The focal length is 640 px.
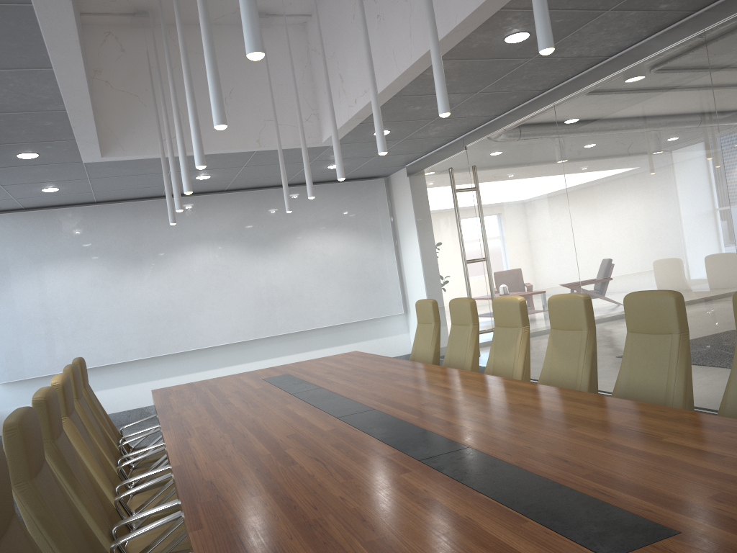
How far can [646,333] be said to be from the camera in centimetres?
394

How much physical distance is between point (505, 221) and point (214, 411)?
4.89 m

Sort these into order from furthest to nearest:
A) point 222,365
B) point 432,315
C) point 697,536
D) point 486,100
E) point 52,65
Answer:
point 222,365
point 486,100
point 432,315
point 52,65
point 697,536

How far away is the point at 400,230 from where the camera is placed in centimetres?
1158

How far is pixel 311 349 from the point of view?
11.2 m

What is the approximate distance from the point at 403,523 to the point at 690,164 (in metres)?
4.70

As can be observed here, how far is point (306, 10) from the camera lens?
25.0 ft

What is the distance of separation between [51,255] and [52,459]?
7.24 m

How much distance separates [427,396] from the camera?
4260 millimetres

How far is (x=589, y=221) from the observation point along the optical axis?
6864 mm

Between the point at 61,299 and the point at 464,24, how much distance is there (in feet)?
24.9

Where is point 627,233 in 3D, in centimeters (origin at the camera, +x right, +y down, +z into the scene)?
(259, -43, 638)

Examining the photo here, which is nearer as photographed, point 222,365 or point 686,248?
point 686,248

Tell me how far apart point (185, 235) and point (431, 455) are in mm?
8219

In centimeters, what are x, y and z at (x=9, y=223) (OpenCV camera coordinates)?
(-531, -78, 945)

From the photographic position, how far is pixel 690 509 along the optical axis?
6.44 feet

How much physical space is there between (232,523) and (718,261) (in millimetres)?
4751

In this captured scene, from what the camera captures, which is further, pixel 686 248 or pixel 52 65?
pixel 686 248

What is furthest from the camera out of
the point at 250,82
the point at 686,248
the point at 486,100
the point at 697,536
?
the point at 250,82

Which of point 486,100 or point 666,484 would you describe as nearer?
point 666,484

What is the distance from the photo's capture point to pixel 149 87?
24.2 feet

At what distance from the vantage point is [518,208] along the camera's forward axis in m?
8.04

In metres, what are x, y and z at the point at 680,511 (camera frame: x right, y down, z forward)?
(0.96, 0.72, 1.96)
